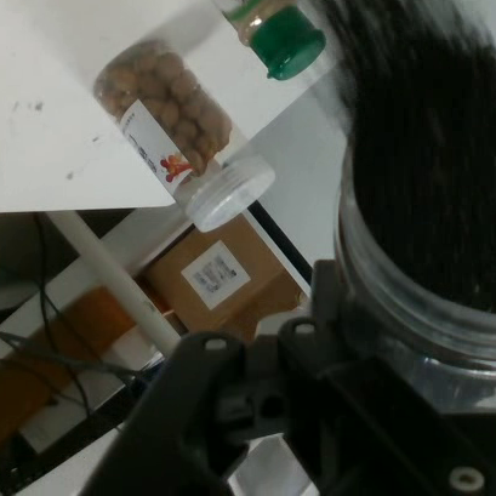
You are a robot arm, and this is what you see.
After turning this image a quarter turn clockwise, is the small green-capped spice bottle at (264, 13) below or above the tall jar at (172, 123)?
below
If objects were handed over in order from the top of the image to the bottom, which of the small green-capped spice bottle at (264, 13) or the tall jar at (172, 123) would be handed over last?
the tall jar
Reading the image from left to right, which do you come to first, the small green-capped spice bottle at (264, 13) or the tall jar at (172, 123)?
the tall jar
